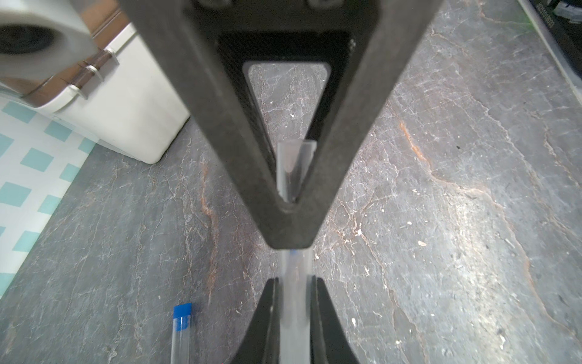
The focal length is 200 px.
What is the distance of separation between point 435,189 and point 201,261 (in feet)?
0.857

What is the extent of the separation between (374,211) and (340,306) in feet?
0.295

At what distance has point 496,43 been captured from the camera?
259 millimetres

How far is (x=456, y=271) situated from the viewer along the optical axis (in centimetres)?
17.0

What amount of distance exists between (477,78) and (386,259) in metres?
0.235

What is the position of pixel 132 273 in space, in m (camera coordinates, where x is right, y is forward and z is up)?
(-0.201, 0.251, -0.112)

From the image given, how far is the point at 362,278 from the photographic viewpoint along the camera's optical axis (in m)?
0.185

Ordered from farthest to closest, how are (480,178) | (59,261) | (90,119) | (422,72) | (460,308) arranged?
(59,261) > (422,72) > (90,119) > (480,178) > (460,308)

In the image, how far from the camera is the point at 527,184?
18.4cm

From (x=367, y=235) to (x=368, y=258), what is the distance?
0.021 m

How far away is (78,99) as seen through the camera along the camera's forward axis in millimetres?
216

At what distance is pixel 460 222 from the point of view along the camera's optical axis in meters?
0.185

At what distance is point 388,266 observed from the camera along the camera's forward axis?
7.26 inches

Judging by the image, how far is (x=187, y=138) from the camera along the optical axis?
0.333 metres

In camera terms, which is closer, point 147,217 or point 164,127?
point 147,217

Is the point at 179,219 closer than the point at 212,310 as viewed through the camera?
No

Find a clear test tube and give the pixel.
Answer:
(295, 315)

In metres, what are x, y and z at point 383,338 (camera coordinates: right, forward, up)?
(0.072, 0.164, -0.123)
